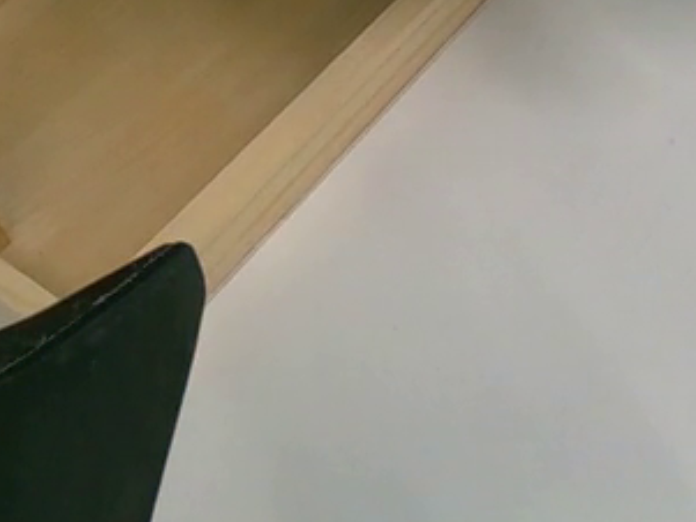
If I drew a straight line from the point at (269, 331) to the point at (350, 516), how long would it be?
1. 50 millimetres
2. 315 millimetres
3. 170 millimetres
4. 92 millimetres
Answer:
4. 92 millimetres
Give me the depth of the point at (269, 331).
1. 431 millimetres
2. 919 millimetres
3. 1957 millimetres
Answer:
1. 431 millimetres
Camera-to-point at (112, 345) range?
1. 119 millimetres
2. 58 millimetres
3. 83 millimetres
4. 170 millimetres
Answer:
1. 119 millimetres
